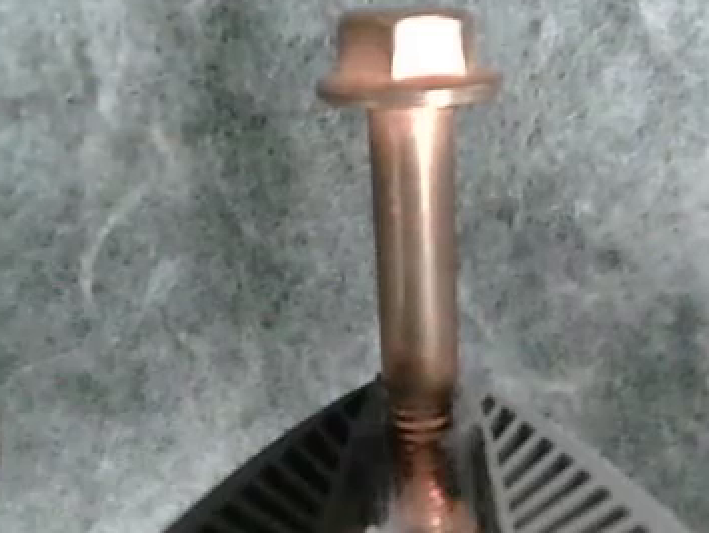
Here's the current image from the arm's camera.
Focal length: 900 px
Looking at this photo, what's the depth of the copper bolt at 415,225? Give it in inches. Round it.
approx. 4 inches
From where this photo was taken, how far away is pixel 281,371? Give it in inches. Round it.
approx. 6 inches
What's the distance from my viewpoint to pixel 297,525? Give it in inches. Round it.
approx. 4 inches
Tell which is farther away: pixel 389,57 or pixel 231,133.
pixel 231,133
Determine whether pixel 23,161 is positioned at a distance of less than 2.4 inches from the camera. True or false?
false
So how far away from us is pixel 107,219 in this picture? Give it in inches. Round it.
approx. 6 inches
